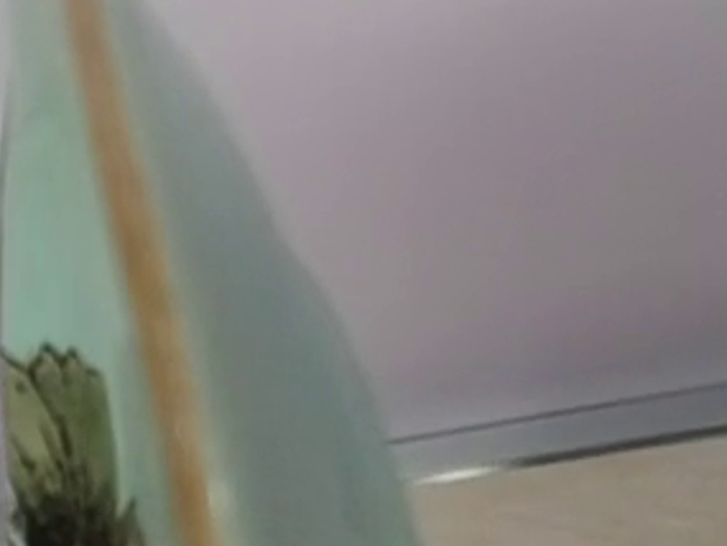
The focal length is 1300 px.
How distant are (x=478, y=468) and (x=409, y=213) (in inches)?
4.51

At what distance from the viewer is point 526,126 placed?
0.448 m

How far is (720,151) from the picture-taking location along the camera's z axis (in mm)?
452

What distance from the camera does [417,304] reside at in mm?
504

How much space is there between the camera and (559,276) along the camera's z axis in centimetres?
49.3

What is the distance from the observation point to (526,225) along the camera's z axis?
477 millimetres

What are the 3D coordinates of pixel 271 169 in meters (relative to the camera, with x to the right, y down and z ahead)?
(-0.033, -0.037, 0.463)

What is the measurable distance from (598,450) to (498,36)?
0.179 meters

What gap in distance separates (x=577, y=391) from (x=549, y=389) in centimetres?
1.2

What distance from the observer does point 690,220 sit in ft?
1.554

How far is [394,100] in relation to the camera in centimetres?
44.2

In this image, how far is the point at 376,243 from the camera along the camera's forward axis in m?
0.484

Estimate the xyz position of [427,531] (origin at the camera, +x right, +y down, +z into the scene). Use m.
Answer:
(0.025, 0.101, 0.499)

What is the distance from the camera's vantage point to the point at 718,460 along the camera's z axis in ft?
1.586

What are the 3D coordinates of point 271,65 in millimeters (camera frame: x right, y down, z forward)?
(-31, -70, 434)
